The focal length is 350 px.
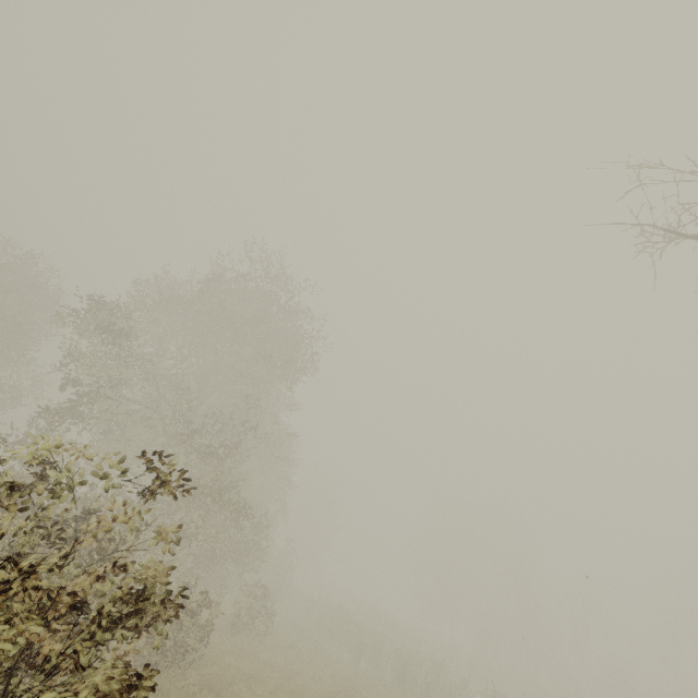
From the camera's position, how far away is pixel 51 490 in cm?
328

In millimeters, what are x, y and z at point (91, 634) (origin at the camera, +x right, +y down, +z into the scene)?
(-1904, 2105, 2576)

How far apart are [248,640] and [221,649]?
229 cm

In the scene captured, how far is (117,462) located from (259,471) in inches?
947

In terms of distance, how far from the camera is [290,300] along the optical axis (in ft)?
66.8

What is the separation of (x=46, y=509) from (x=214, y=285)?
15847mm

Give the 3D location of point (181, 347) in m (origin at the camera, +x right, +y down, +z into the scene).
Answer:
(-9.08, -0.09, 18.94)

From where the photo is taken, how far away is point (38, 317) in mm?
21656

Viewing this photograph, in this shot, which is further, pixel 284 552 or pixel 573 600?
pixel 573 600

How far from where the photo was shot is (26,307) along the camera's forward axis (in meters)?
21.7

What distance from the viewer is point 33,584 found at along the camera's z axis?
7.91ft

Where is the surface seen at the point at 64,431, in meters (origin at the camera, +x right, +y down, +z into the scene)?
(-12.06, 3.49, 14.81)

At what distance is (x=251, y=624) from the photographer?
51.3 feet

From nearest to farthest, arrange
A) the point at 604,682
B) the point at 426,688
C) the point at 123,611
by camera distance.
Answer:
the point at 123,611
the point at 426,688
the point at 604,682

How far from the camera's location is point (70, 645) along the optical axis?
8.11 feet

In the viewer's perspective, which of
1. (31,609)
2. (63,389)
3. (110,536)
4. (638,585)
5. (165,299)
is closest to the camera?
(31,609)

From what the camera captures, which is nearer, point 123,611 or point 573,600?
point 123,611

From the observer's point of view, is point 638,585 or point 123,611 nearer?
point 123,611

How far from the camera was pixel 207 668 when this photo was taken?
10516mm
